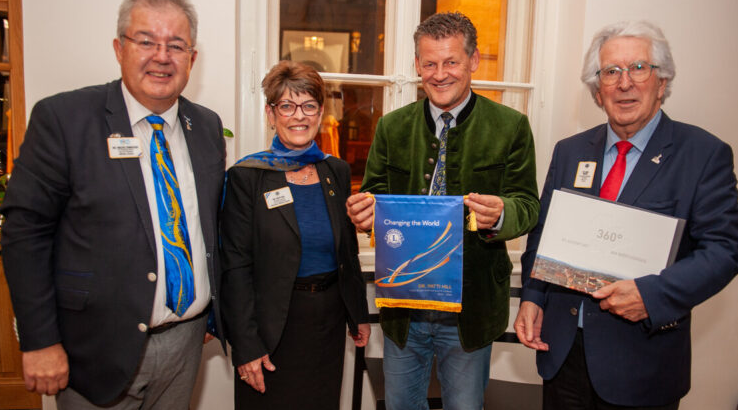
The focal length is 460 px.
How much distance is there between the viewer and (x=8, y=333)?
3.08 metres

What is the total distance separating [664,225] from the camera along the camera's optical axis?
1.31 m

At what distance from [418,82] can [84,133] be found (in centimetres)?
199

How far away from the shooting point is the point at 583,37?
2705 mm

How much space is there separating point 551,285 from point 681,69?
6.73 feet

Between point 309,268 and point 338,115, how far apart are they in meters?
1.43

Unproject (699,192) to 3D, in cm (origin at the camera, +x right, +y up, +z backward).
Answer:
(101, 4, -137)

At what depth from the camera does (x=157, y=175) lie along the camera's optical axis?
4.93ft

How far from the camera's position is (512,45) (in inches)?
121

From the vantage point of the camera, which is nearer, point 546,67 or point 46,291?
point 46,291

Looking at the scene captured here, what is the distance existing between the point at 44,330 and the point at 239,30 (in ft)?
6.12

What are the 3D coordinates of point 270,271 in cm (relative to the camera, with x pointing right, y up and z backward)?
(-36, -25, -169)

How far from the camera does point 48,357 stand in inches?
54.7

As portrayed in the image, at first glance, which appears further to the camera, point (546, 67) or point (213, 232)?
point (546, 67)

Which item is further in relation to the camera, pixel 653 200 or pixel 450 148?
pixel 450 148

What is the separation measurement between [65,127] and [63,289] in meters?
0.49

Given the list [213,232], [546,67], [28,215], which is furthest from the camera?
[546,67]

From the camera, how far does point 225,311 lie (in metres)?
1.69

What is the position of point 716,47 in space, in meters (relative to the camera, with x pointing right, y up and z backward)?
(2.17, 0.99, -2.84)

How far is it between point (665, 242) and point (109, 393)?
1749mm

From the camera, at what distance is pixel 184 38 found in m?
1.53

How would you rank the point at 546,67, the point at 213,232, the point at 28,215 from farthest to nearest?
1. the point at 546,67
2. the point at 213,232
3. the point at 28,215

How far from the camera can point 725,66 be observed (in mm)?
2864
